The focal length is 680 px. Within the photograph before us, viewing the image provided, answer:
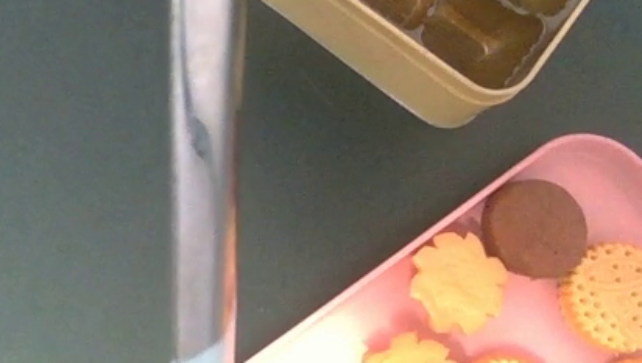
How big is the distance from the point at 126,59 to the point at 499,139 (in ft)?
0.602

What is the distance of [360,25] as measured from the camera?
0.966ft

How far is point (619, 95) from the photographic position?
0.360 meters

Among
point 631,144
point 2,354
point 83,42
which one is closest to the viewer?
point 2,354

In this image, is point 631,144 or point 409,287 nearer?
point 409,287

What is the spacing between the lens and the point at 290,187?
32.3cm

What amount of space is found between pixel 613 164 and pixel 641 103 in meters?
0.038

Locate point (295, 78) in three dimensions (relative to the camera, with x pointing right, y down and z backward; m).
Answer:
(-0.013, -0.050, -0.331)

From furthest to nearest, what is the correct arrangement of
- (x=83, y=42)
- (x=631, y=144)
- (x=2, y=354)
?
(x=631, y=144)
(x=83, y=42)
(x=2, y=354)

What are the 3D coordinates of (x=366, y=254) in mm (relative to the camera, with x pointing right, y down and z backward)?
(20, 34, -326)

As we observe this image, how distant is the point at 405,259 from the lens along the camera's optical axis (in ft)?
1.062

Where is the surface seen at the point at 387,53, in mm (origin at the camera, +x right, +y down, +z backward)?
(28, -56, -302)

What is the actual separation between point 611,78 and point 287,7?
163mm

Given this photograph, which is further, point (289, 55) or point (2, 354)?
point (289, 55)

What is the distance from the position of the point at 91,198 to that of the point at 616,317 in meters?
0.240

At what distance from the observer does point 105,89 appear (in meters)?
0.313

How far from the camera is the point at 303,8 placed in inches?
12.36

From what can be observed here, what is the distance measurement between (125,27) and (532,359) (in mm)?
243

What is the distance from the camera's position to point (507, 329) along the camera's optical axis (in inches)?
12.95

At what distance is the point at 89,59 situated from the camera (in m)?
0.313

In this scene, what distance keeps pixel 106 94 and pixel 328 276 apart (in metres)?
0.136

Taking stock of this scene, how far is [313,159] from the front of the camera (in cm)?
32.7
